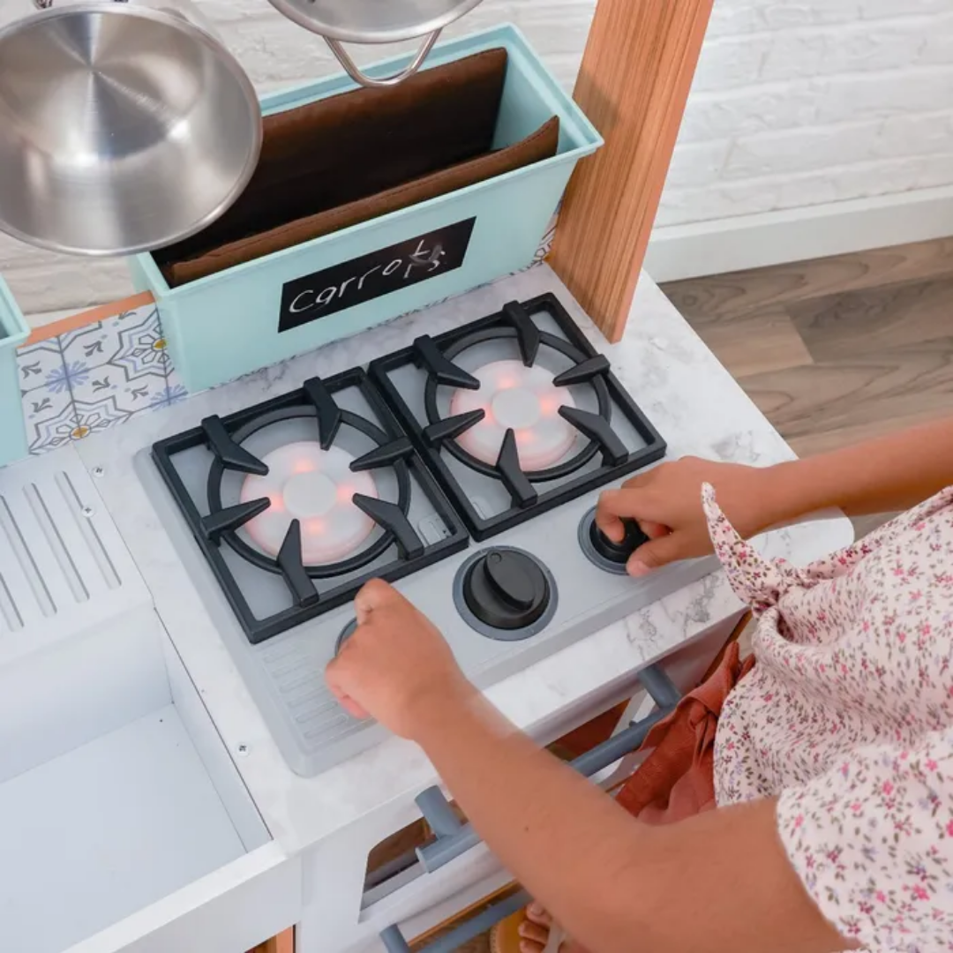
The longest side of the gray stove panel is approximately 25.6 centimetres.
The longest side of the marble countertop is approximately 34.3 centimetres.
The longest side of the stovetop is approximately 26.2 centimetres.
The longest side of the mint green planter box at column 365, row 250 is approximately 26.2 centimetres.
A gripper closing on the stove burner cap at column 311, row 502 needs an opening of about 7.2 centimetres.
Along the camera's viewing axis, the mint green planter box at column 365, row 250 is 97.2 centimetres out.
